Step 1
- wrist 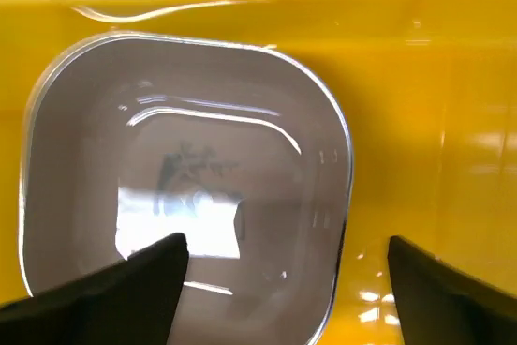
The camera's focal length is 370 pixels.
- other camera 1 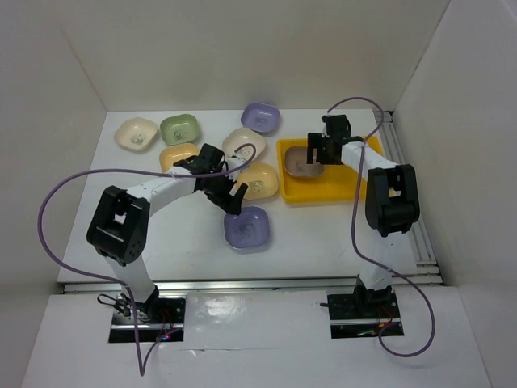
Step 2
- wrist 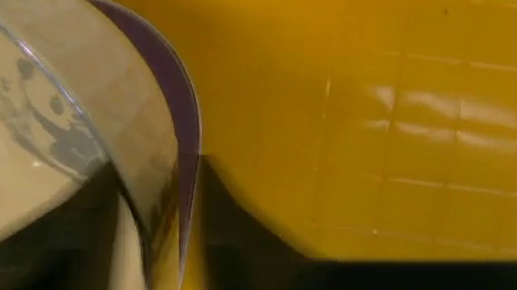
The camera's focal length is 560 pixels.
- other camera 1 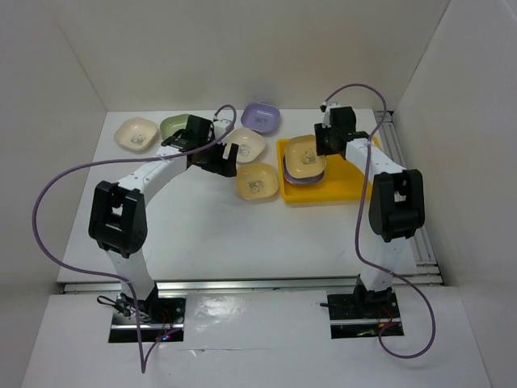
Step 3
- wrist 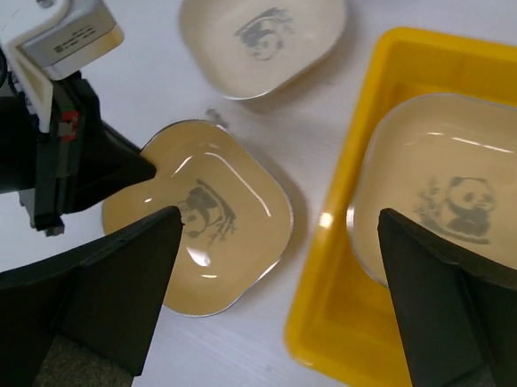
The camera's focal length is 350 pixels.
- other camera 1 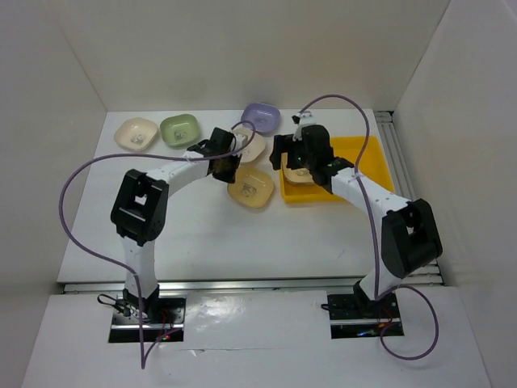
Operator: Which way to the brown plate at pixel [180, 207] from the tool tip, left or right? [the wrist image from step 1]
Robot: left
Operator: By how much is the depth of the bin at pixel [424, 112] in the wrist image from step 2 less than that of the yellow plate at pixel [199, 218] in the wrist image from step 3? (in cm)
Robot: 8.5 centimetres
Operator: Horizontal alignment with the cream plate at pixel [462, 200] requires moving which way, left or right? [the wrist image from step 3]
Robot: right
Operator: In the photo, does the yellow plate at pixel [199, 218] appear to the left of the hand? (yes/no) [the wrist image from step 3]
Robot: yes
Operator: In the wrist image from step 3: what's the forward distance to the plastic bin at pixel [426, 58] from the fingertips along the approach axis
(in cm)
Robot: approximately 14.9 centimetres
